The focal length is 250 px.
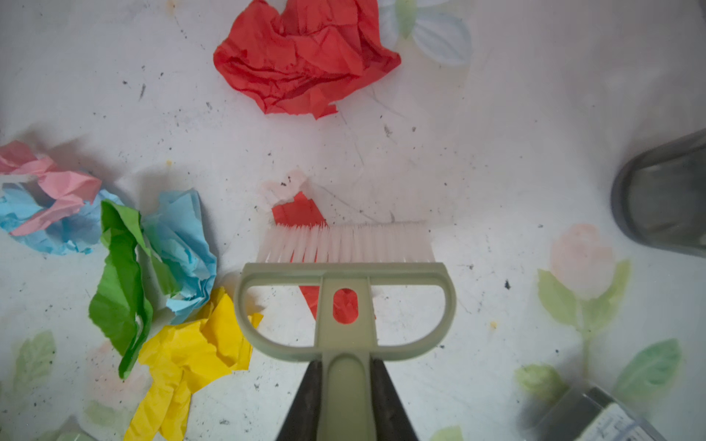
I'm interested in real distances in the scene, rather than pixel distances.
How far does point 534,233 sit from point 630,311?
7.6 centimetres

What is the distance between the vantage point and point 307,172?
0.169 metres

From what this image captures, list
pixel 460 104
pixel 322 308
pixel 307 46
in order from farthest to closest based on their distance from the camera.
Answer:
1. pixel 460 104
2. pixel 307 46
3. pixel 322 308

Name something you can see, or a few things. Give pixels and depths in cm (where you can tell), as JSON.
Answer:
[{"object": "green strip", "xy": [118, 290], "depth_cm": 15.0}, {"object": "small red scrap", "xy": [299, 211], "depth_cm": 16.8}, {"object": "larger red scrap", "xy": [305, 61], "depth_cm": 14.3}, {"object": "light blue scrap", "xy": [183, 248], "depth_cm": 15.5}, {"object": "pink scrap", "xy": [57, 186], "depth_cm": 16.1}, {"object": "matching brush", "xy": [343, 275]}]

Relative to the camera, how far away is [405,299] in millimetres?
167

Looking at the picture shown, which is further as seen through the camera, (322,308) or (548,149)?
(548,149)

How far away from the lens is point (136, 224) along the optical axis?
0.477 ft

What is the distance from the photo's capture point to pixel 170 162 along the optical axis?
17.4 cm

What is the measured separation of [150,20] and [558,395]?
36.5 cm

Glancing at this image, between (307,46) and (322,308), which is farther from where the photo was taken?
(307,46)

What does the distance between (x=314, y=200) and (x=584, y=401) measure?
0.201 meters

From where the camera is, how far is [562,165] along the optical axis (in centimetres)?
15.9

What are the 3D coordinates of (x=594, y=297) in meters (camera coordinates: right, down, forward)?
(0.162, 0.039, 0.160)

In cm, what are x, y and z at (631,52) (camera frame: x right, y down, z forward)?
(17.8, -10.6, 15.5)

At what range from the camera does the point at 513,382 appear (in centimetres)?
16.5

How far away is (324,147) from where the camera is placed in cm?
16.7

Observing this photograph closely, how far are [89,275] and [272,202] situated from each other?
0.146 m

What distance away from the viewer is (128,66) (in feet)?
0.568
